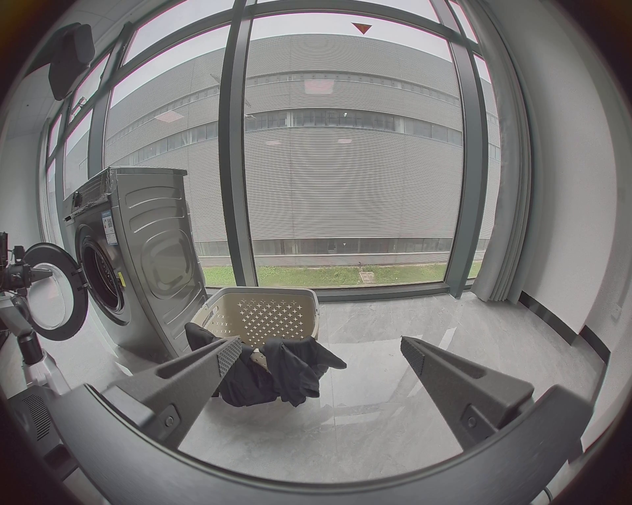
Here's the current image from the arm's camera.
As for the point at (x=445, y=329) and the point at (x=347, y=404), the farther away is the point at (x=445, y=329).
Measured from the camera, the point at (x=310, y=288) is 116.1 centimeters away.
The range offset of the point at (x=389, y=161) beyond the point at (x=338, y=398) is 37.7 centimeters.
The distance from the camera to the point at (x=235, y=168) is 80.3 centimeters.
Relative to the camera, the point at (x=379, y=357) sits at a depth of 68.3 centimeters.
